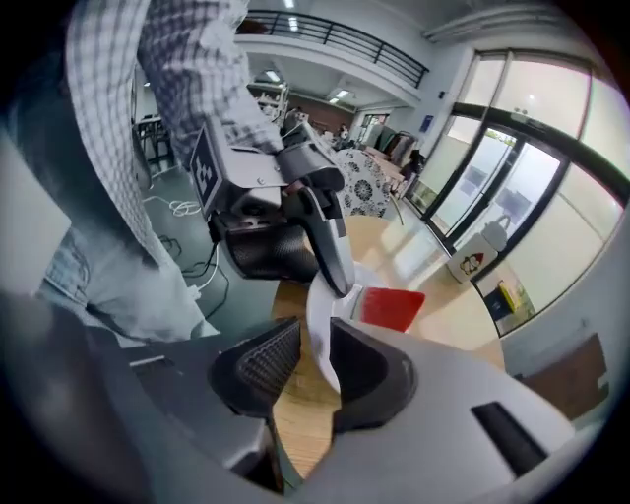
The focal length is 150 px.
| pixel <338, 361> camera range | 0.086m |
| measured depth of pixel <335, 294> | 0.133m |
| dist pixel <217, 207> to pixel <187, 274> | 0.975m |
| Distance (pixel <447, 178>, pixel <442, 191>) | 0.305m |
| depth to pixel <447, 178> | 2.191m |
